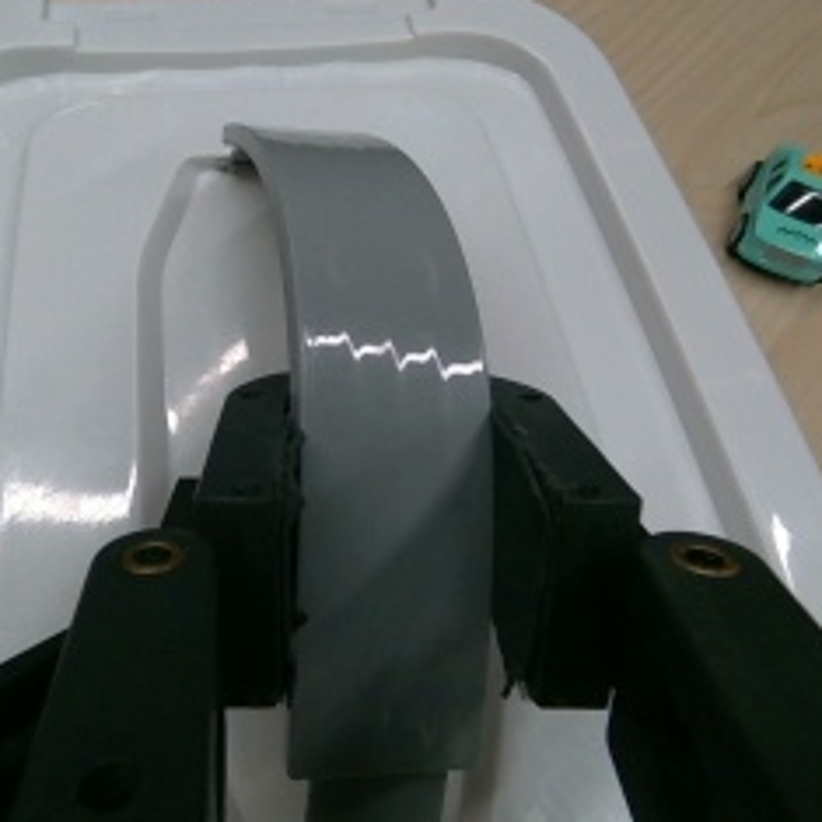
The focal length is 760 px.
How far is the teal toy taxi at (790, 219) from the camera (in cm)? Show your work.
Actual span ~ 5.3 cm
Opposite edges: (777, 275), (807, 153)
Span in pixels = sqrt((807 - 777)**2 + (275 - 153)**2) = 126 px
Depth = focal length * actual span / span in pixels = 760 * 5.3 / 126 = 32.0 cm
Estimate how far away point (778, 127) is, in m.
0.374
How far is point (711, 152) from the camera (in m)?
0.362
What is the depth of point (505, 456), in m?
0.091
